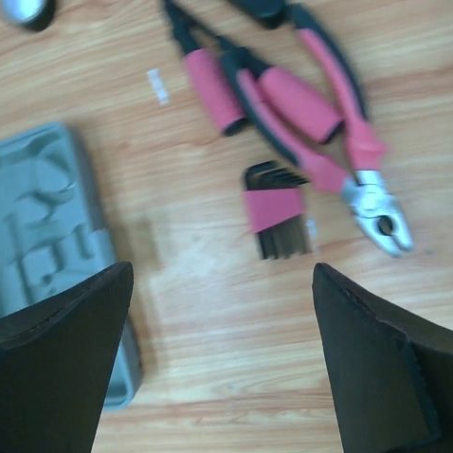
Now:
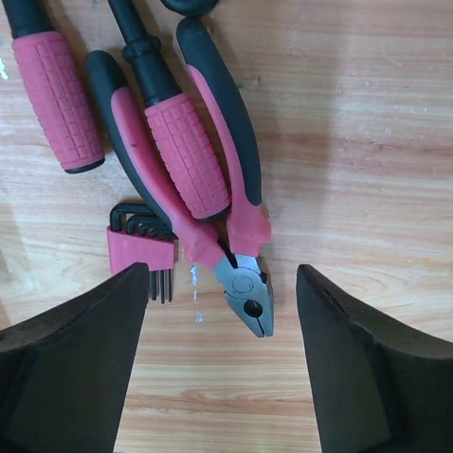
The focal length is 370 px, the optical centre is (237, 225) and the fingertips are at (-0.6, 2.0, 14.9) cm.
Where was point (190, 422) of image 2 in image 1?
[334, 427]
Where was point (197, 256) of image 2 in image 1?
[323, 179]
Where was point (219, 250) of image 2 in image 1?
[342, 171]
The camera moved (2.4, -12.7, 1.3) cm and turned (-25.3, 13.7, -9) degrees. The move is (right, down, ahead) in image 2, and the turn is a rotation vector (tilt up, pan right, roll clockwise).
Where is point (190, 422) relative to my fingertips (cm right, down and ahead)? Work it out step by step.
Match in image 1: (334, 427)
Lens distortion: small
Without the rotation = (334, 427) rotated by (25.3, -13.7, 9) degrees = (220, 248)
Disparity in y = 248 − 422 = -174 px
Pixels from centre = 248 − 225 = 23 px
Depth = (focal length × move down − pixels from centre × move ahead) ÷ disparity = (370 × (-12.7) − 23 × 1.3) ÷ (-174) = (-4699 − 29.9) ÷ (-174) = -4728.9 ÷ (-174) = 27.2 cm
Right of the camera = (x − centre x) × depth ÷ focal length = (190 − 237) × 27.2 ÷ 370 = -3.5 cm
Down from the camera = (y − centre y) × depth ÷ focal length = (422 − 225) × 27.2 ÷ 370 = 14.5 cm
From the fingertips = (right, down, depth) − fingertips = (-3.5, 14.5, 27.2) − (-0.6, 2.0, 14.9) = (-2.9, 12.5, 12.3) cm
Between the fingers? no
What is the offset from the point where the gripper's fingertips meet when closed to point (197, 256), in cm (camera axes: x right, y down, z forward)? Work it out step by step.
Match in image 1: (323, 179)
Lens distortion: small
Without the rotation = (323, 179) rotated by (25.3, -13.7, 9) degrees = (259, 5)
Disparity in y = 5 − 256 = -251 px
Pixels from centre = 5 − 225 = -220 px
Depth = (focal length × move down − pixels from centre × move ahead) ÷ disparity = (370 × (-12.7) − (-220) × 1.3) ÷ (-251) = (-4699 − (-286)) ÷ (-251) = -4413 ÷ (-251) = 17.6 cm
Right of the camera = (x − centre x) × depth ÷ focal length = (197 − 237) × 17.6 ÷ 370 = -1.9 cm
Down from the camera = (y − centre y) × depth ÷ focal length = (256 − 225) × 17.6 ÷ 370 = 1.5 cm
From the fingertips = (right, down, depth) − fingertips = (-1.9, 1.5, 17.6) − (-0.6, 2.0, 14.9) = (-1.3, -0.5, 2.7) cm
Between the fingers? no
